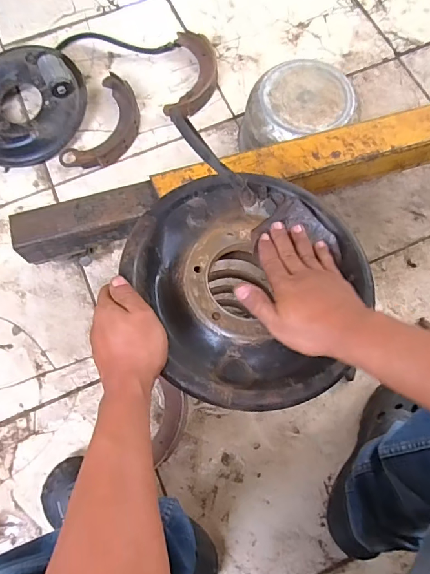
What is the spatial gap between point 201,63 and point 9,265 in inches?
22.70

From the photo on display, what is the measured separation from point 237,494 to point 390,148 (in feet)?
1.964

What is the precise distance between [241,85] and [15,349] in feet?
2.316

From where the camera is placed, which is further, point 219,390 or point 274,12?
point 274,12

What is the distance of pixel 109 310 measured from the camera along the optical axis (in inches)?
15.62

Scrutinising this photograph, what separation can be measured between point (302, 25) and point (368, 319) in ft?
2.854

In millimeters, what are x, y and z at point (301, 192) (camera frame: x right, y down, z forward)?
(103, -113, 509)

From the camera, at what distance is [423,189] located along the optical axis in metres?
0.837

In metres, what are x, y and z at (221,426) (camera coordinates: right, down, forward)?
(0.010, 0.231, 0.703)

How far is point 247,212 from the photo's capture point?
0.497m

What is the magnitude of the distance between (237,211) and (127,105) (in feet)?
1.730

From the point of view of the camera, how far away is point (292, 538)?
2.135ft

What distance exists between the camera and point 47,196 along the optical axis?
2.779 ft

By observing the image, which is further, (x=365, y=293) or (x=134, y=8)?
(x=134, y=8)

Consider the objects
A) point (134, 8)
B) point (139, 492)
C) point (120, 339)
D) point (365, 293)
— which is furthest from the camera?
point (134, 8)

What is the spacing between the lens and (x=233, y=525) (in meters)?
0.657

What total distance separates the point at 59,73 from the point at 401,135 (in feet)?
2.111

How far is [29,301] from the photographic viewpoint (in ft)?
2.564

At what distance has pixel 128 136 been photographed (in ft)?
2.824

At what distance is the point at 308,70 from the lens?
2.521 ft

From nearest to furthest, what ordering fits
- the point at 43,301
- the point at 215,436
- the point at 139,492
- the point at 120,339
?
the point at 139,492 < the point at 120,339 < the point at 215,436 < the point at 43,301

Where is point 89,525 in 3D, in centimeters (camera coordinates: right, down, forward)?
(-7.9, 14.9, 26.7)
